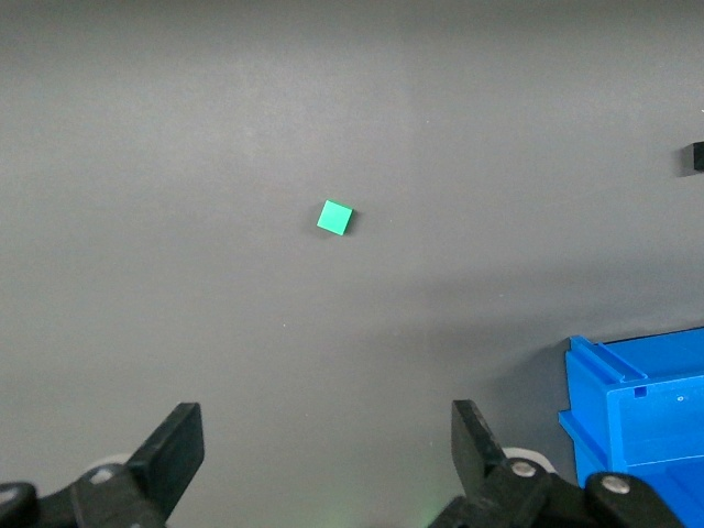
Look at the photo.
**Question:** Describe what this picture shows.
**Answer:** A robot gripper's two black fingers reach in from the bottom edge over a plain grey surface with a small green cube, part of a blue plastic bin at the right and a small black object at the right edge.

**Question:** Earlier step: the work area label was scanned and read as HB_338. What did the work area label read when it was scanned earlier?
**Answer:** It read HB_338.

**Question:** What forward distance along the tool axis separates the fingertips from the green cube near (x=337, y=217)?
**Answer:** 39.2 cm

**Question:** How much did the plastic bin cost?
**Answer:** The photo can't show what the bin cost.

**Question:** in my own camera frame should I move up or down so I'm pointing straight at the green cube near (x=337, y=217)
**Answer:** up

